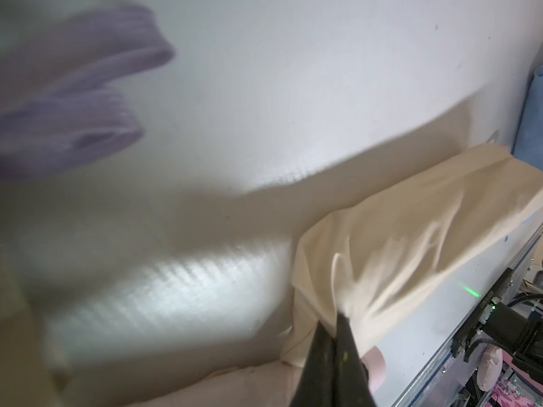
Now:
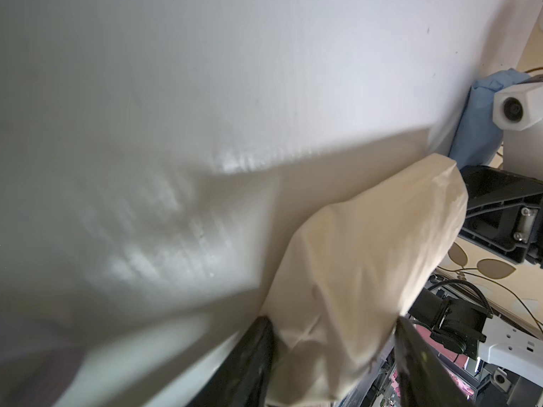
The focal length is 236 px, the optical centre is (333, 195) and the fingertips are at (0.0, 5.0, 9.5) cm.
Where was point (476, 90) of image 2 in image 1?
[541, 78]
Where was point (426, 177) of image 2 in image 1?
[458, 174]
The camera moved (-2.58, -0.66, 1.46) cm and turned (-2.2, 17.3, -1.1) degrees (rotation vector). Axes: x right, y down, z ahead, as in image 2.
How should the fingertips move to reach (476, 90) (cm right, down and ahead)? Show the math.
In image 1: (541, 78)
Lens distortion: small
With the camera's turn undone = (541, 78) rotated by (2.2, -17.3, 1.1) degrees = (443, 92)
Parallax in x = 443 - 476 = -33 px
Pixels from centre = 443 - 333 = 110 px
Depth = (focal length · move right - pixels from centre · move ahead) / parallax = (236 · (-2.58) - 110 · 1.46) / (-33) = (-608.88 - 160.6) / (-33) = -769.48 / (-33) = 23.3 cm
Right of the camera ≈ 14.1 cm
Down from the camera ≈ -9.7 cm
From the fingertips = (right, down, depth) - fingertips = (14.1, -9.7, 23.3) - (0.0, 5.0, 9.5) = (14.1, -14.7, 13.8) cm
Would the fingertips close on that exact spot? no
